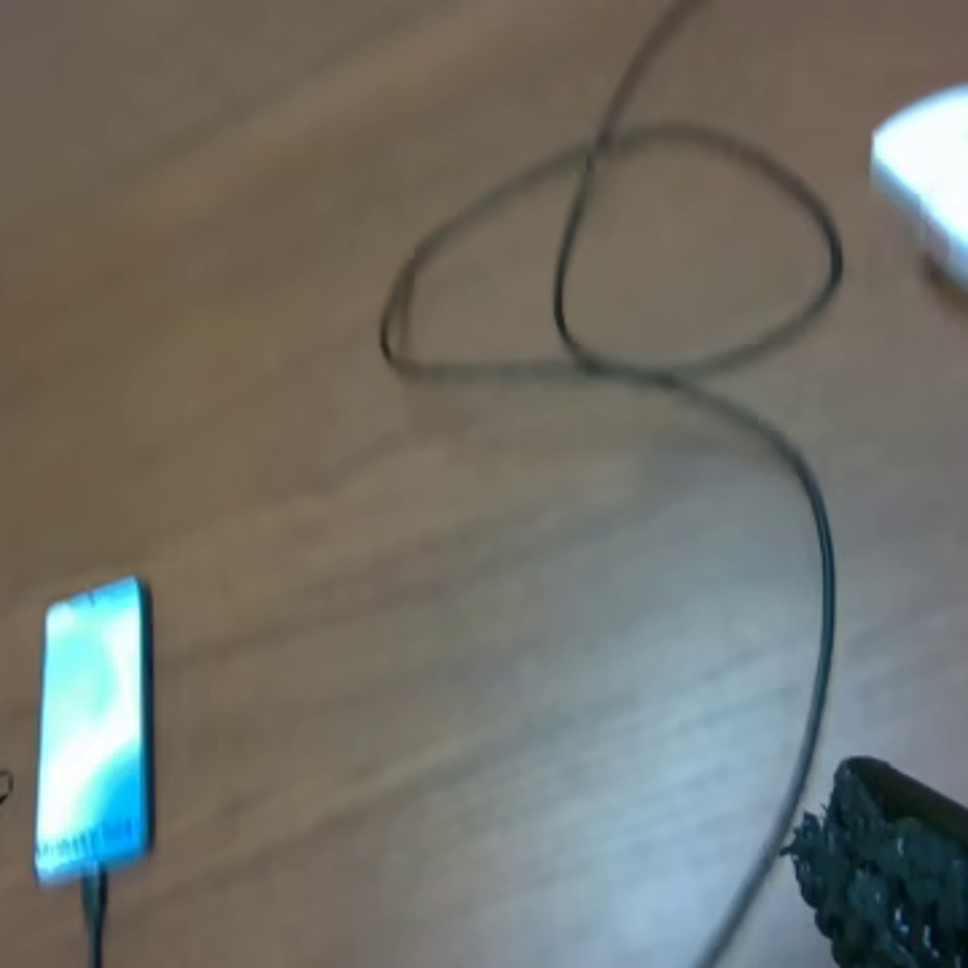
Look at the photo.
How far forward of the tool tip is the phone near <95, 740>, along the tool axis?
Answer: 12.3 in
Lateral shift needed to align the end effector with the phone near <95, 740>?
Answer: 7.0 in to the left
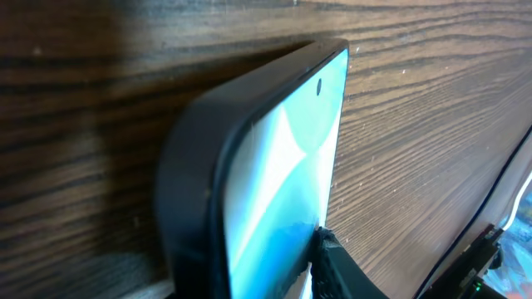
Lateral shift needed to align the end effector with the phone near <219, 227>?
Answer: 0.3 in to the left
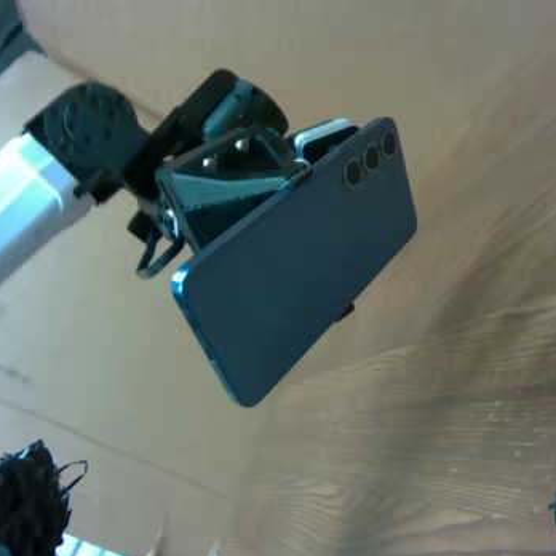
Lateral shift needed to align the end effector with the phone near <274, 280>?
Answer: 0.9 in to the left
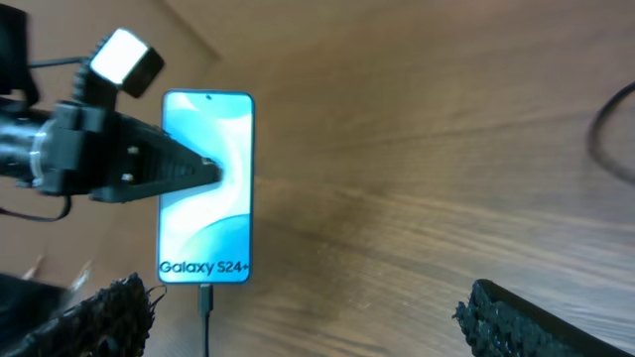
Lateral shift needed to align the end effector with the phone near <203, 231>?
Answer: 3.6 in to the left
